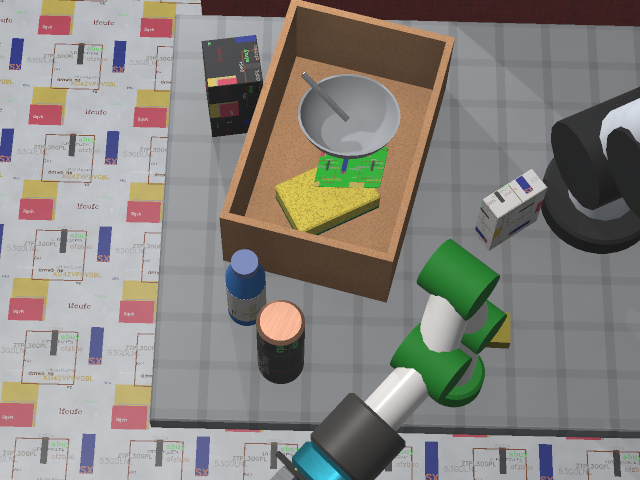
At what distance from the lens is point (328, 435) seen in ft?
4.780

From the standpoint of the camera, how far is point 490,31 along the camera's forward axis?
2039 millimetres

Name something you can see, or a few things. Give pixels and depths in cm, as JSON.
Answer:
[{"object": "can", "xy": [280, 341], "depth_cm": 171.8}, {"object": "box", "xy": [510, 209], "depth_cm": 183.3}]

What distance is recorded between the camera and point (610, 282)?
74.77 inches

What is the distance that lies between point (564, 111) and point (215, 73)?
0.446 m

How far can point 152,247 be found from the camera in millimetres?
2773

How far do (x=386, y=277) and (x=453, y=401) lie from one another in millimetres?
159

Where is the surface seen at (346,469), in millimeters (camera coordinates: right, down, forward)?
(24, 207, 1446)

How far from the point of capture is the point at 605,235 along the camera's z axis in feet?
6.187

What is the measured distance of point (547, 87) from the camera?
79.00 inches

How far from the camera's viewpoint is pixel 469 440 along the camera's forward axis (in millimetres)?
2641

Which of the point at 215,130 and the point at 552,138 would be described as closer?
the point at 552,138

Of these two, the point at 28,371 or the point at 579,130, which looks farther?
the point at 28,371

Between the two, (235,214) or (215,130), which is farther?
(215,130)

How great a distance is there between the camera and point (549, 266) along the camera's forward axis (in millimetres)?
1906

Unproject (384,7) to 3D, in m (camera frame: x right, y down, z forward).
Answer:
(0.107, -0.387, 2.672)

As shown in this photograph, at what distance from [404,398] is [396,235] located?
1.157ft

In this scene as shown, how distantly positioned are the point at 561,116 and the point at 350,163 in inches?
11.23
